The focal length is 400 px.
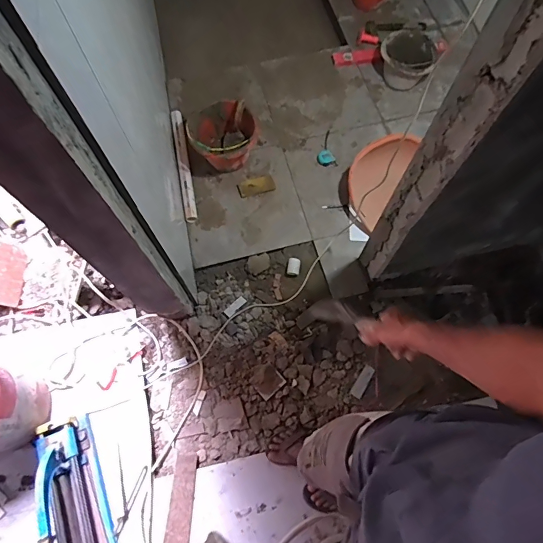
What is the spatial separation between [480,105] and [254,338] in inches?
42.70

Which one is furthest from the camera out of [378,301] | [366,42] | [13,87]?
[366,42]

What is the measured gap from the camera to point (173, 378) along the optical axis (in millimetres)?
1479

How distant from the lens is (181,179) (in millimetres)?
1760

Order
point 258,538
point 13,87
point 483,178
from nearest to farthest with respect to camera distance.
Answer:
point 13,87, point 258,538, point 483,178

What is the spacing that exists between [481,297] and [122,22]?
2193mm

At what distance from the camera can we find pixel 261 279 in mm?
1652

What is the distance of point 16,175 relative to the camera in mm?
597

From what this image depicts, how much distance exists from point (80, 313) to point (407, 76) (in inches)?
70.07

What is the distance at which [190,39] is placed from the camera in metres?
2.31

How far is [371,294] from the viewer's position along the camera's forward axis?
1.60m

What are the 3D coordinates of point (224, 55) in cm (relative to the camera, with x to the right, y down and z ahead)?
(-27.4, -125.0, 232.0)

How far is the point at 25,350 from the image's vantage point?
150.1 cm

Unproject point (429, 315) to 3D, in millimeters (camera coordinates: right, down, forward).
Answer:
(635, 179, 1618)

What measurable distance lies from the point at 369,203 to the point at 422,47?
0.90m

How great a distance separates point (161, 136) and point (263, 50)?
951 millimetres

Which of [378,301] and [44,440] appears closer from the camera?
[44,440]

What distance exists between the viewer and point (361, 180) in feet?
5.39

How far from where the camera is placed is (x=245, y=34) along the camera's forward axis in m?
2.29

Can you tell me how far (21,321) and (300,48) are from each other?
1.96 meters

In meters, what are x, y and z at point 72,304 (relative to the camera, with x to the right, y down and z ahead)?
(-0.741, 0.121, 1.499)

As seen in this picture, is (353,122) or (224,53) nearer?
(353,122)

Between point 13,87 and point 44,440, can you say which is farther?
point 44,440
